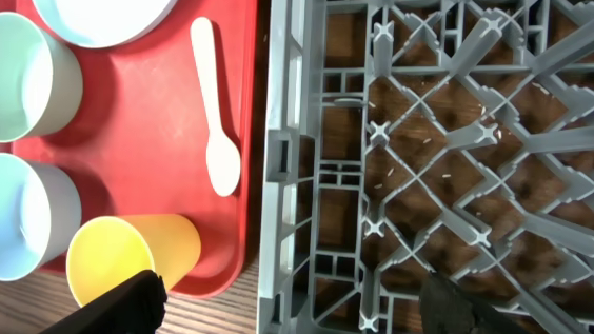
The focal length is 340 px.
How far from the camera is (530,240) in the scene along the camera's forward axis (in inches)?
9.66

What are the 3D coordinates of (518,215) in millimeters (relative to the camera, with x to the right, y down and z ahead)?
(158, 34, 245)

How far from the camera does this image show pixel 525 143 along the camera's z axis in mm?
236

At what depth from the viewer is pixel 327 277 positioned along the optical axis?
269mm

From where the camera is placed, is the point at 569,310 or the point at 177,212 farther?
the point at 177,212

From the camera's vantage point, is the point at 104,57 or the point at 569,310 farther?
the point at 104,57

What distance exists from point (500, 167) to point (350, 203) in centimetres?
11.1

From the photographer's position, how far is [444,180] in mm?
260

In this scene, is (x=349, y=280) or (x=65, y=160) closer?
(x=349, y=280)

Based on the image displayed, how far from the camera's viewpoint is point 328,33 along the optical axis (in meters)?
0.275

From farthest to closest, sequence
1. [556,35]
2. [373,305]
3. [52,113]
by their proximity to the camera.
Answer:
[52,113]
[556,35]
[373,305]

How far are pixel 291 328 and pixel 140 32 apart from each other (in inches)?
11.04

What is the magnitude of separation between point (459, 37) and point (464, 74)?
27mm

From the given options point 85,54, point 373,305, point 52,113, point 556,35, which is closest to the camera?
point 373,305

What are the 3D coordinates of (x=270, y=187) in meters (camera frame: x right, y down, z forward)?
(-0.015, 0.011, 0.192)

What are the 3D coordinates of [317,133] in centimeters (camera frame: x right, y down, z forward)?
(1.6, -2.6, 26.6)

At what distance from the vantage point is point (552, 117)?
23.9 centimetres

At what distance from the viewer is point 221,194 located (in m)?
0.293

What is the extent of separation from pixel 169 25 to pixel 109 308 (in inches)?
11.94

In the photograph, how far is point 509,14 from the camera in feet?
0.797

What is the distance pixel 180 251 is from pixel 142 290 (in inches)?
8.03

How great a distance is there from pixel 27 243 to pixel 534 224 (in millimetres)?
461

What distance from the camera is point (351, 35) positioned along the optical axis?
27.1 centimetres
